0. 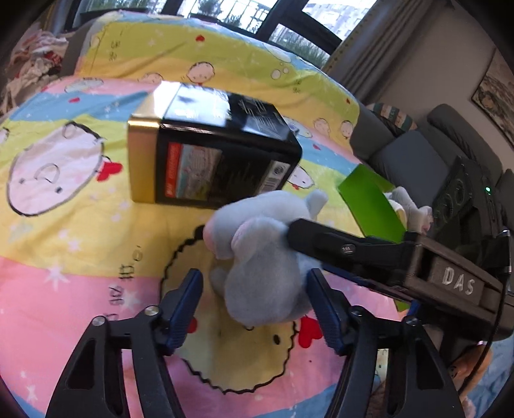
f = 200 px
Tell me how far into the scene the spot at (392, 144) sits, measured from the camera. About 718 millimetres.
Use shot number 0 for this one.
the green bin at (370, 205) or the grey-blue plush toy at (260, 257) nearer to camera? The grey-blue plush toy.
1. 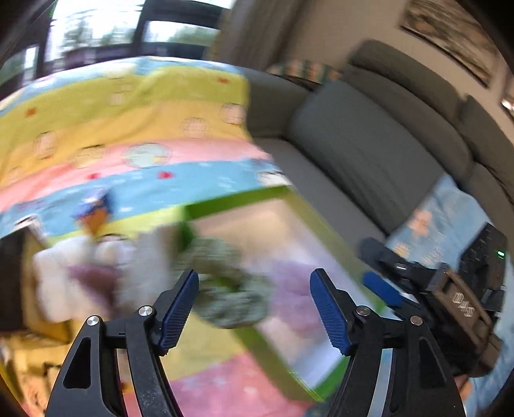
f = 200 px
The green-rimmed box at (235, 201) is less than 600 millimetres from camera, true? Yes.
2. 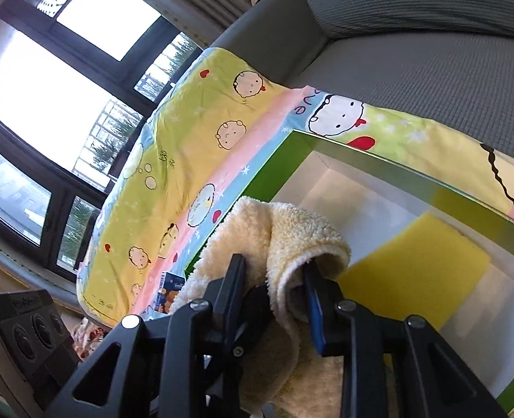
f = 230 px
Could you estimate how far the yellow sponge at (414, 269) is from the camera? About 112 millimetres.
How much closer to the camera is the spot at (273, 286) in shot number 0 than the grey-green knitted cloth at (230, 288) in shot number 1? 66 millimetres.
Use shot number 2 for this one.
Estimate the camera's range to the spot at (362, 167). About 169 millimetres.
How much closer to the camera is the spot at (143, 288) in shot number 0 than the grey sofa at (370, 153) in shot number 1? 408 millimetres.
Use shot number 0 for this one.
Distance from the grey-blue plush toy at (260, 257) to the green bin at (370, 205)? About 275 millimetres.
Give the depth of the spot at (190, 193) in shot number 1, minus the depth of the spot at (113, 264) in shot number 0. 220 millimetres.
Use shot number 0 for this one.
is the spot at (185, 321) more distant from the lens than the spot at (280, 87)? No.
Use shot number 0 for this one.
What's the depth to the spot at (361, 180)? About 313 millimetres.
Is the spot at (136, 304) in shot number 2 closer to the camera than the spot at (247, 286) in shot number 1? No.
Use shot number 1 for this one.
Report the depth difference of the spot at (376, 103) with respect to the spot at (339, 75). About -128 millimetres.
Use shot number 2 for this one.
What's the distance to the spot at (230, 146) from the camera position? About 511 millimetres.
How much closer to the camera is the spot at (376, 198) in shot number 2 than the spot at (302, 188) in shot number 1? 325 millimetres.
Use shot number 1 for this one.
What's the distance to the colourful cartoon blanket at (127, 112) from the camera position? About 359 millimetres.
